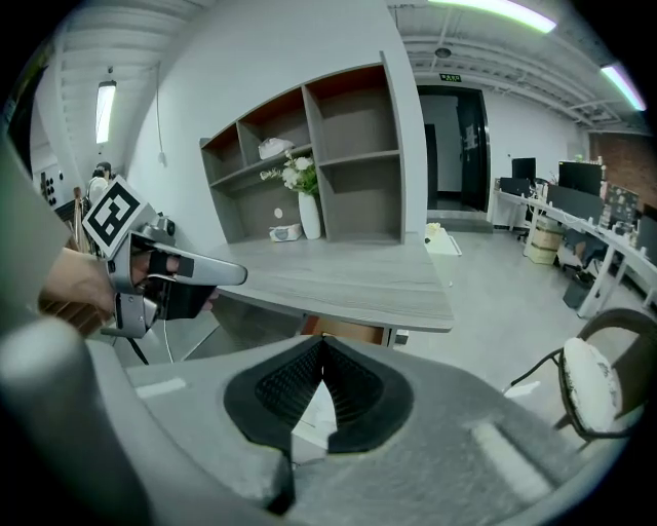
Q: Is it the surface at [317, 117] or the surface at [462, 345] that's closer to the camera? Use a full sentence.
A: For the surface at [317, 117] versus the surface at [462, 345], closer to the camera is the surface at [317, 117].
Q: Is the surface at [388, 190] located more distant from the camera compared to the surface at [229, 264]?
A: Yep.
Q: Can you tell how far the surface at [241, 209] is from the camera? Use a full sentence.
A: Looking through the camera, the surface at [241, 209] is about 0.796 metres away.
Q: Tell me if the surface at [341, 291] is nearer to the camera than 0.2 metres.
A: Nope.
